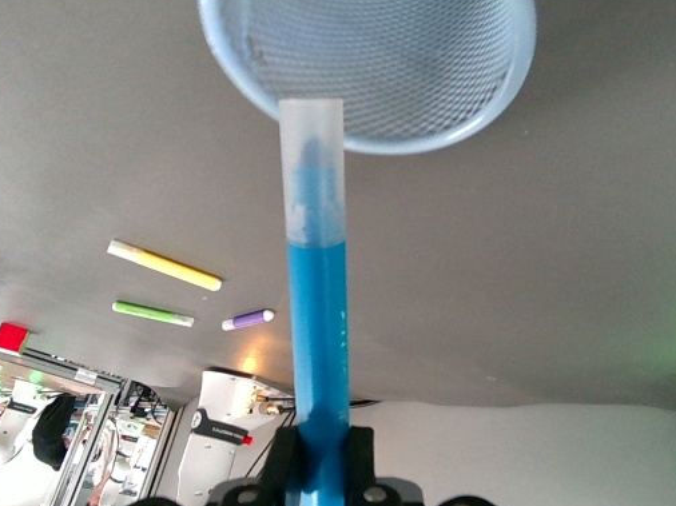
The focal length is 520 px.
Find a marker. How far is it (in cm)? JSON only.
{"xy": [315, 309], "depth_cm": 14.3}
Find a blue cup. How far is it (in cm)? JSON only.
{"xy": [370, 55], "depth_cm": 17.5}
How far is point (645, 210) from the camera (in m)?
0.333
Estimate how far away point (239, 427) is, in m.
1.185
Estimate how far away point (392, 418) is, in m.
1.097
